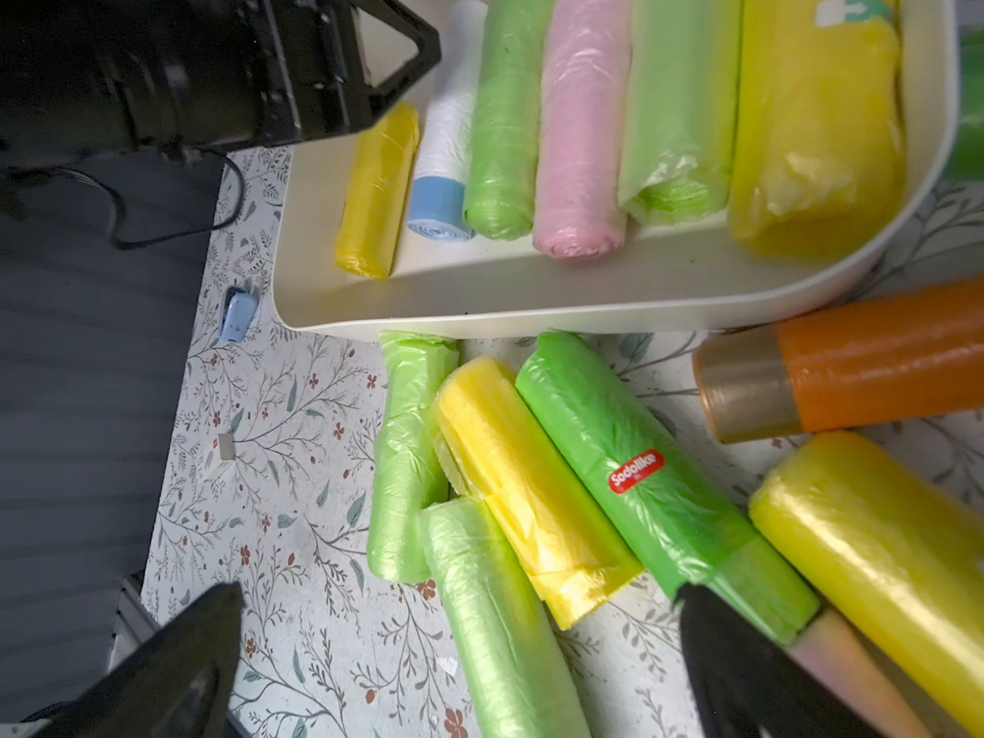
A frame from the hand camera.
the orange roll located at x=945, y=340 lateral displacement from the fingertips ... right 0.152 m
the orange roll located at x=945, y=340 along-axis offset from the jaw tips ... 0.067 m
Tool tip up/down in camera frame to the orange roll located at x=945, y=340 ... up
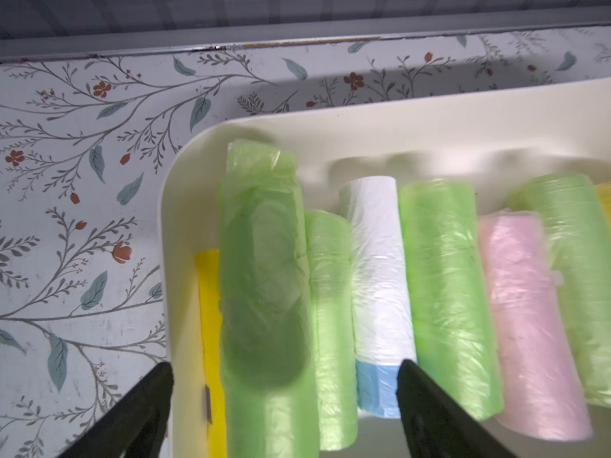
the white roll located at x=376, y=257 lateral displacement from the fingertips ... right 0.061 m
the white roll located at x=376, y=257 along-axis offset from the jaw tips ... 0.080 m
Tool tip up/down in camera frame to the storage box located at x=352, y=131 ... up
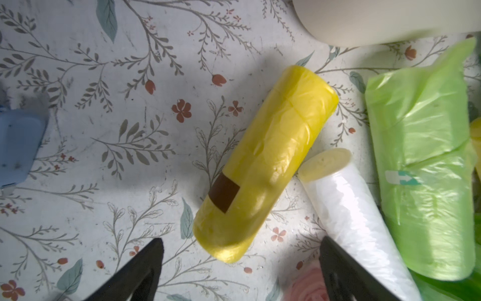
the white roll located at x=351, y=221 lateral displacement from the fingertips ... right 0.075 m
the yellow roll located at x=266, y=161 along-axis offset from the jaw tips ... 0.028 m
Tool tip up/down in camera frame to the yellow roll located at x=266, y=161 ... up
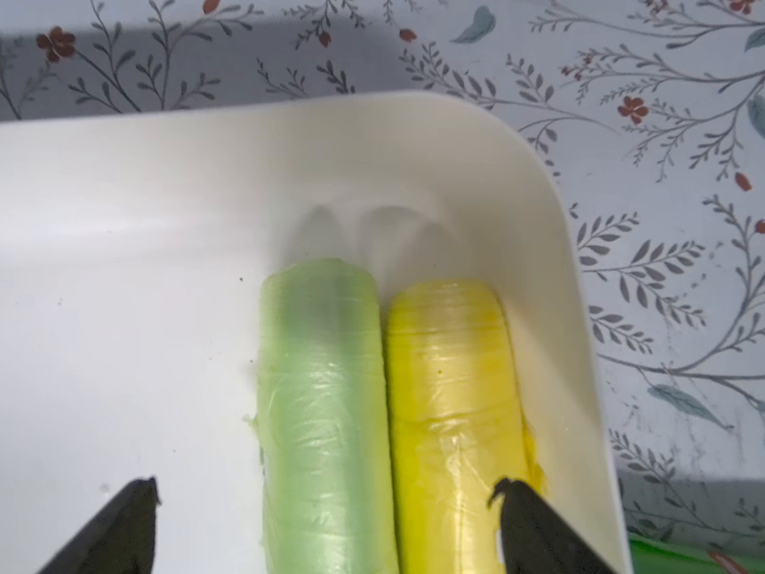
the yellow roll located at x=453, y=401 lateral displacement from the fingertips ... right 0.042 m
the cream shallow plastic storage box located at x=28, y=250 along-axis offset from the jaw tips ... 0.116 m
